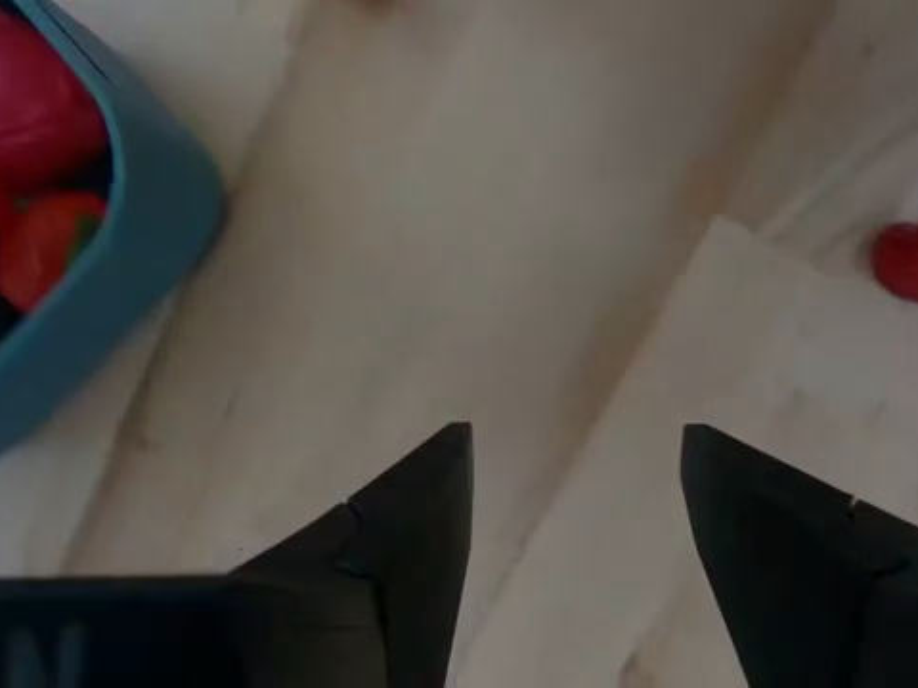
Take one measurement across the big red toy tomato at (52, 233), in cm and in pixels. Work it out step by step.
Actual span ≈ 3.5 cm
Edges: (0, 293), (87, 194)
Span in the image = √((87 − 0)² + (293 − 194)²) = 132 px
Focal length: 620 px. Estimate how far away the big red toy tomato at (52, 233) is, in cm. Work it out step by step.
Distance from the camera = focal length × actual span / span in the image = 620 × 3.5 / 132 = 16.4 cm
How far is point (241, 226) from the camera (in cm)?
19.6
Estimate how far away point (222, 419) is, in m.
0.203
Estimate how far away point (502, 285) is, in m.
0.191
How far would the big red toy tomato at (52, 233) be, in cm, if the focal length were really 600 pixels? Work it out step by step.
Distance from the camera = focal length × actual span / span in the image = 600 × 3.5 / 132 = 15.9 cm
